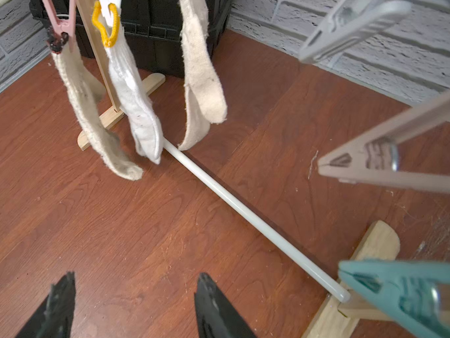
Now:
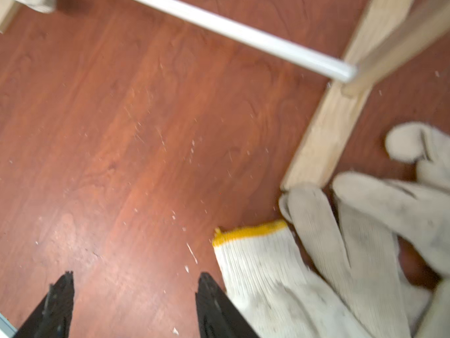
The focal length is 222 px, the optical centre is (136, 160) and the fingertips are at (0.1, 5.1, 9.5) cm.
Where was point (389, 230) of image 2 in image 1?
out of view
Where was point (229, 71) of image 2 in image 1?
[249, 249]
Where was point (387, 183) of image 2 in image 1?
out of view
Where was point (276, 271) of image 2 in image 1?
out of view
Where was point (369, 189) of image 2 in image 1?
out of view
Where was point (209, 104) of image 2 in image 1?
[229, 272]
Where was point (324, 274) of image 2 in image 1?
out of view
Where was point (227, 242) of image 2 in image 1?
out of view
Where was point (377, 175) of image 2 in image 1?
out of view
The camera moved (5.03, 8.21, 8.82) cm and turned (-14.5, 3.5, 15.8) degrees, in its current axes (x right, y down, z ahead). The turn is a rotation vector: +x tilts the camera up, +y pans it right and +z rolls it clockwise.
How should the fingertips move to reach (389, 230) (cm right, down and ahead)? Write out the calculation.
In image 1: out of view, so can't triangulate
Depth: about 18.4 cm
Right of the camera: about 21.1 cm
Down from the camera: about 5.4 cm
From the fingertips = (right, down, depth) - fingertips = (21.1, 5.4, 18.4) - (0.1, 5.1, 9.5) = (21.0, 0.3, 8.9) cm
Would closing now pinch that exact spot? no
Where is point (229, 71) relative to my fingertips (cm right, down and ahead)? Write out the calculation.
In image 1: (249, 249)
Lens distortion: small, but non-square pixels can throw off triangulation
Depth: about 24.4 cm
Right of the camera: about 10.3 cm
Down from the camera: about -9.2 cm
From the fingertips = (right, down, depth) - fingertips = (10.3, -9.2, 24.4) - (0.1, 5.1, 9.5) = (10.2, -14.3, 14.9) cm
Would closing now pinch that exact spot? no
